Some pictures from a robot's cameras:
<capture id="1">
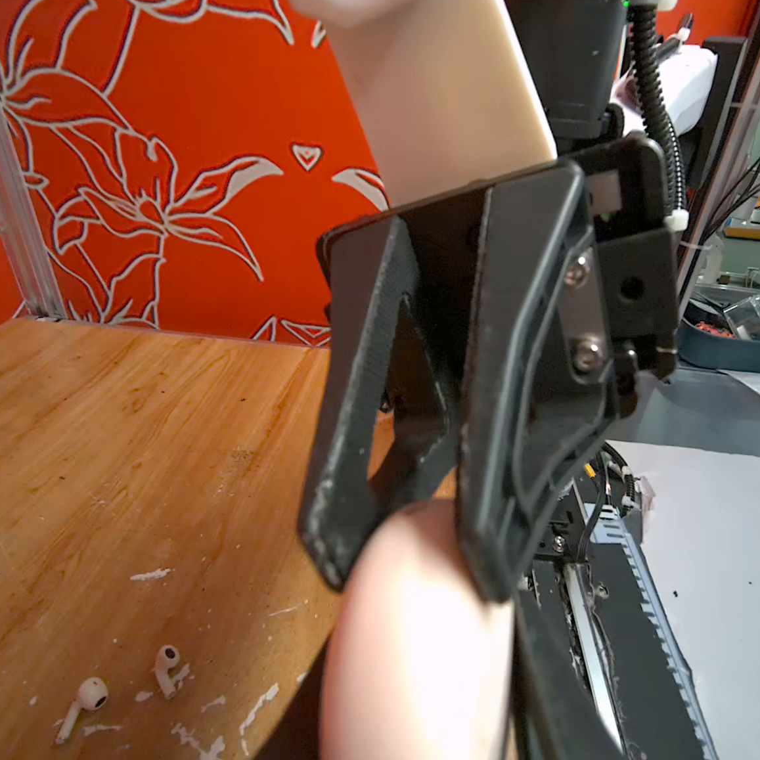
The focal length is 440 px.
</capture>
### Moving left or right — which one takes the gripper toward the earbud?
left

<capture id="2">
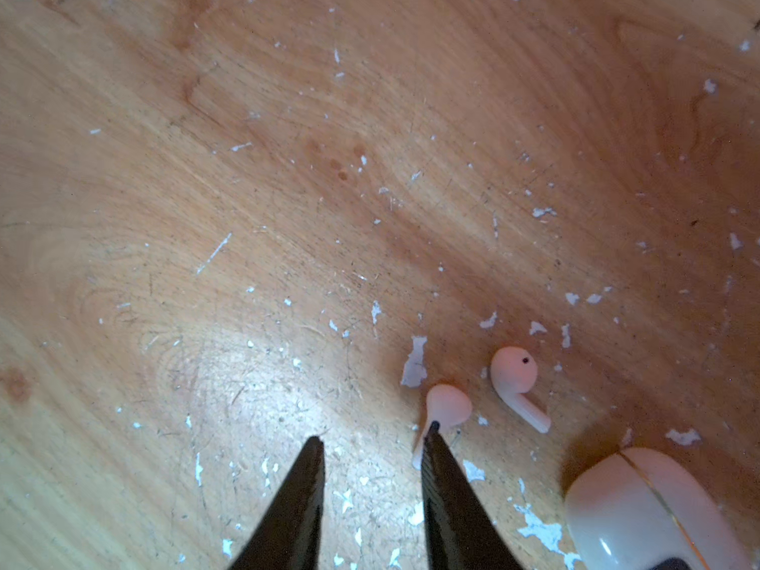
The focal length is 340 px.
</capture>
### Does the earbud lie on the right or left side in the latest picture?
right

